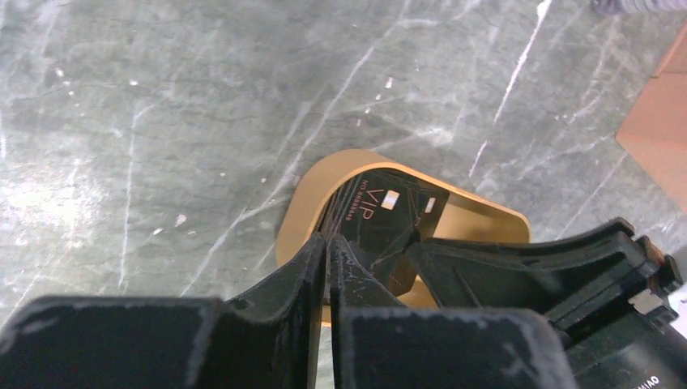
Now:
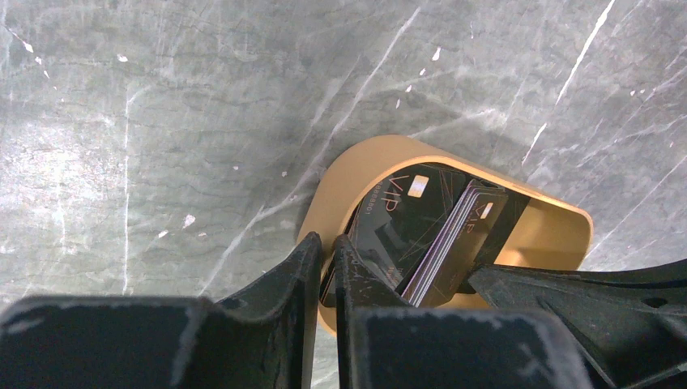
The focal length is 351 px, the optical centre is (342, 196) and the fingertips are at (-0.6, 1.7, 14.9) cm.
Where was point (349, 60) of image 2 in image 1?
[317, 86]
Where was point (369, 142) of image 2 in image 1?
[338, 154]
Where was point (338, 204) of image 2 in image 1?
[311, 207]
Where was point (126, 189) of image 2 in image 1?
[129, 190]
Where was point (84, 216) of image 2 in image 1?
[91, 214]
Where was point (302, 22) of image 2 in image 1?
[278, 56]
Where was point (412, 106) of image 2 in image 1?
[371, 125]
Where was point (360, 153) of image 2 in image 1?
[330, 163]
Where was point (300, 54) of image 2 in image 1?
[277, 81]
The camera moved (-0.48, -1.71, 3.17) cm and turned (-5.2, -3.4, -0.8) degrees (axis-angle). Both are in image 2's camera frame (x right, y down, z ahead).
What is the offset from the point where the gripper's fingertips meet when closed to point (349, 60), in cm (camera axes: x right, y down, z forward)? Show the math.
Match in image 1: (317, 86)
Lens distortion: small
Without the rotation = (317, 86) rotated by (5.2, 3.4, 0.8) degrees = (339, 50)
Disparity in x = 339 − 349 = -10 px
Pixels from centre = 339 − 342 = -3 px
Depth = (focal length × move right − pixels from centre × move ahead) ÷ disparity = (351 × (-0.48) − (-3) × 3.17) ÷ (-10) = (-168.48 − (-9.51)) ÷ (-10) = -158.97 ÷ (-10) = 15.9 cm
Right of the camera = (x − centre x) × depth ÷ focal length = (349 − 342) × 15.9 ÷ 351 = 0.3 cm
Down from the camera = (y − centre y) × depth ÷ focal length = (60 − 196) × 15.9 ÷ 351 = -6.2 cm
From the fingertips = (right, down, depth) − fingertips = (0.3, -6.2, 15.9) − (-0.6, 1.7, 14.9) = (0.9, -7.9, 1.0) cm
Is that point where the fingertips would close? no
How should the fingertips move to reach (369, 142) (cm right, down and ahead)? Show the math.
Match in image 1: (338, 154)
Lens distortion: small
Without the rotation = (338, 154) rotated by (5.2, 3.4, 0.8) degrees = (360, 121)
Disparity in y = 121 − 142 = -21 px
Pixels from centre = 121 − 196 = -75 px
Depth = (focal length × move down − pixels from centre × move ahead) ÷ disparity = (351 × (-1.71) − (-75) × 3.17) ÷ (-21) = (-600.21 − (-237.75)) ÷ (-21) = -362.46 ÷ (-21) = 17.3 cm
Right of the camera = (x − centre x) × depth ÷ focal length = (369 − 342) × 17.3 ÷ 351 = 1.3 cm
Down from the camera = (y − centre y) × depth ÷ focal length = (142 − 196) × 17.3 ÷ 351 = -2.7 cm
From the fingertips = (right, down, depth) − fingertips = (1.3, -2.7, 17.3) − (-0.6, 1.7, 14.9) = (1.9, -4.4, 2.4) cm
Is that point where the fingertips would close? no
